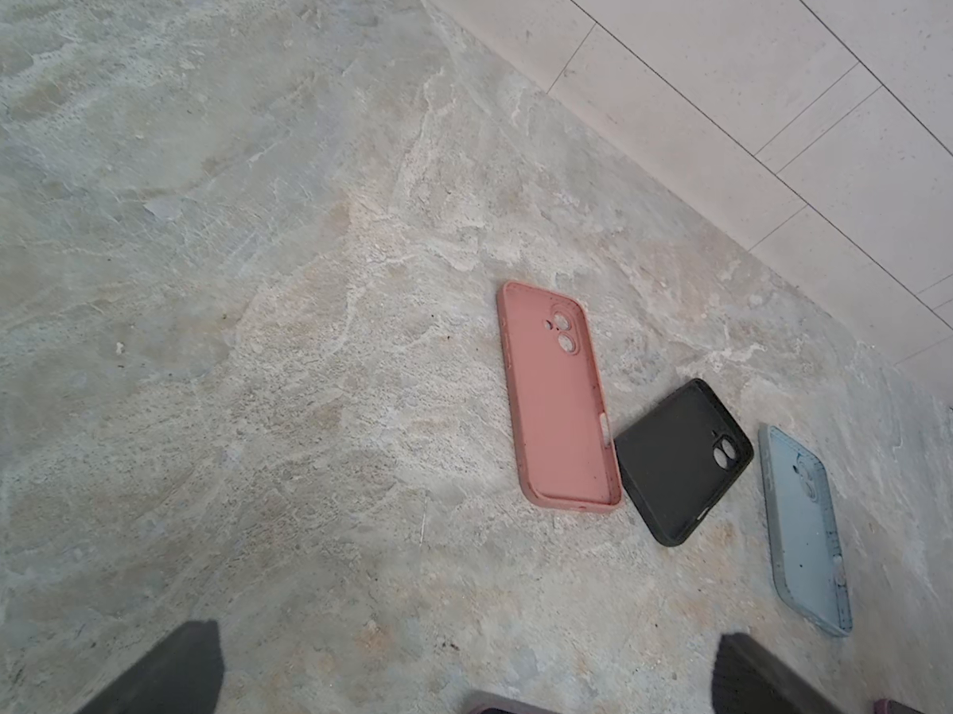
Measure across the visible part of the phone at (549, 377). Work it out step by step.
True size ~ 15.1 cm
Edges: (532, 286), (575, 509)
Apparent size = sqrt((575 - 532)**2 + (509 - 286)**2) = 227 px
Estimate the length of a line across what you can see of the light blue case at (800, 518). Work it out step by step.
True size ~ 15.4 cm
Edges: (787, 435), (817, 625)
Apparent size = sqrt((817 - 787)**2 + (625 - 435)**2) = 192 px
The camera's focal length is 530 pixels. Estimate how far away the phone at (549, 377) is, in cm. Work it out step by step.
Distance = focal length * true size / apparent size = 530 * 15.1 / 227 = 35.3 cm
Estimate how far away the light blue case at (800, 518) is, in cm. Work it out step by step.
Distance = focal length * true size / apparent size = 530 * 15.4 / 192 = 42.5 cm
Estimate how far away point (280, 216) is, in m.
0.311
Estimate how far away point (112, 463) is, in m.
0.211
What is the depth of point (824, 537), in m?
0.445
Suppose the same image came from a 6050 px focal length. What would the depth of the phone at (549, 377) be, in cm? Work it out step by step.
Distance = focal length * true size / apparent size = 6050 * 15.1 / 227 = 402.4 cm
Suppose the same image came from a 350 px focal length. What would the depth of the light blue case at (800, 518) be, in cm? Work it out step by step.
Distance = focal length * true size / apparent size = 350 * 15.4 / 192 = 28.1 cm
